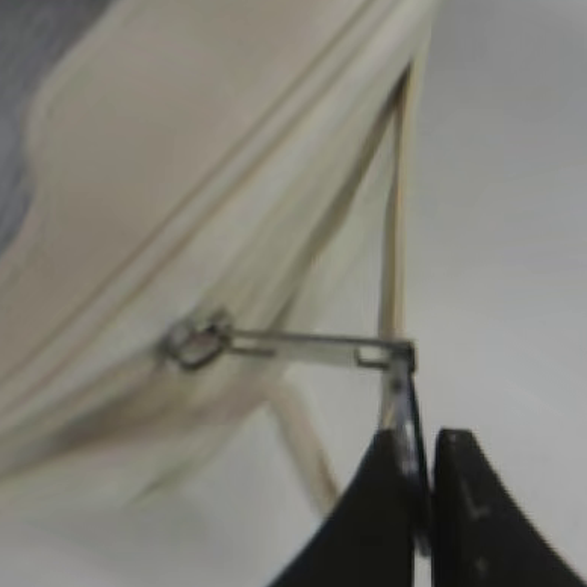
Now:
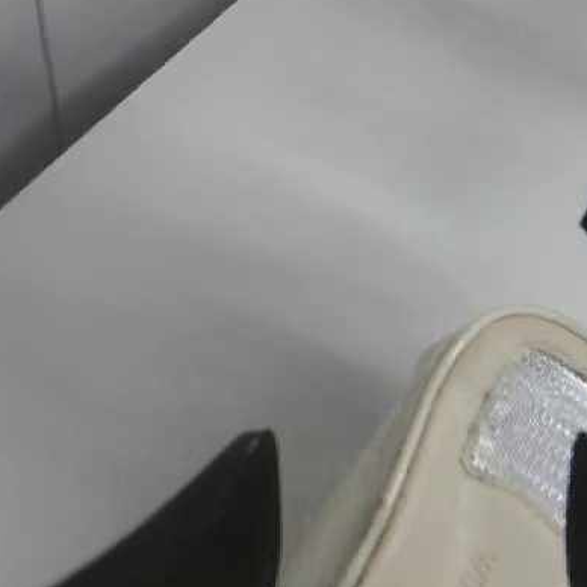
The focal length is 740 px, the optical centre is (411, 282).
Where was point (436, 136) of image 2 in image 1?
out of view
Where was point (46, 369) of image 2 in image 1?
out of view
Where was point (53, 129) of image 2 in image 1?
out of view
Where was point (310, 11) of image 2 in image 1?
out of view
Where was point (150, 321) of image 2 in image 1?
out of view
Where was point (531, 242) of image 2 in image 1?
out of view
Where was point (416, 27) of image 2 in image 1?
out of view
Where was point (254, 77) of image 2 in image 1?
out of view
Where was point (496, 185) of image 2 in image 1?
out of view
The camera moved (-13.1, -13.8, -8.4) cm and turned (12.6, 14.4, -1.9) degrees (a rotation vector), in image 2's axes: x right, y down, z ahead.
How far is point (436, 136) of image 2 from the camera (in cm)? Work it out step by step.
Match in image 1: out of view, so can't triangulate
Estimated depth ≈ 41.7 cm
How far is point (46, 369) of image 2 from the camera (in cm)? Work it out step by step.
Match in image 1: out of view, so can't triangulate
Estimated depth ≈ 29.6 cm
